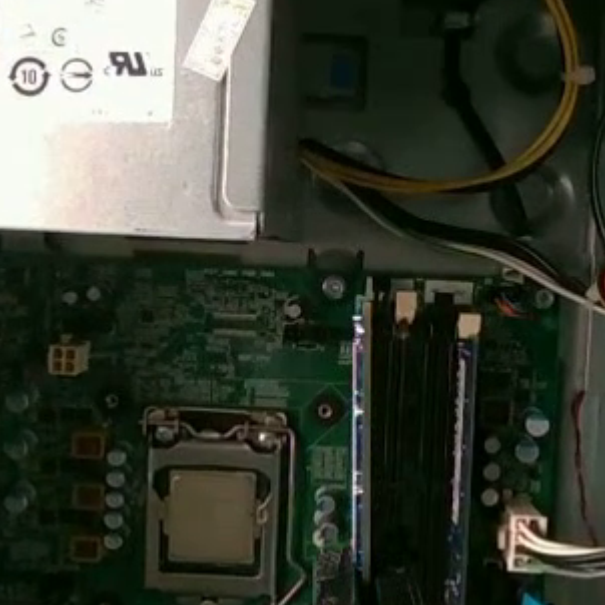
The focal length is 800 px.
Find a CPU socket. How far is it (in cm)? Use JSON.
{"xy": [217, 461], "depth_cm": 27.5}
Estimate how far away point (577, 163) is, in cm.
28.3
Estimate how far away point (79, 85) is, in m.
0.135
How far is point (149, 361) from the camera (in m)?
0.280
